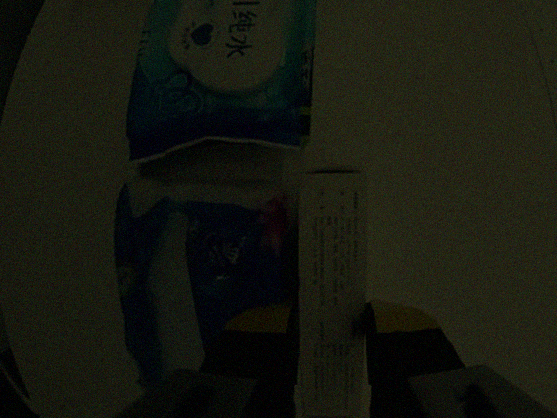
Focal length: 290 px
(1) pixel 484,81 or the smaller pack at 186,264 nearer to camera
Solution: the smaller pack at 186,264
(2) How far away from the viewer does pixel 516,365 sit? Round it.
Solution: 0.16 metres
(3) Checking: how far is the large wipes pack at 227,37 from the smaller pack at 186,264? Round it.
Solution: 0.12 metres
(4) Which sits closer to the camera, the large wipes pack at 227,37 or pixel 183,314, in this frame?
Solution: pixel 183,314
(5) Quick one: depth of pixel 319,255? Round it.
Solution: 0.12 metres
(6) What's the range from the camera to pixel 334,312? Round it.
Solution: 0.11 metres
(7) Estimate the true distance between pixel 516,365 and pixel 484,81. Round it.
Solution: 0.25 metres
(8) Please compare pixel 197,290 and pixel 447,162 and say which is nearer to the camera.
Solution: pixel 197,290
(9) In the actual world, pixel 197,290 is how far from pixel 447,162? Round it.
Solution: 0.17 metres
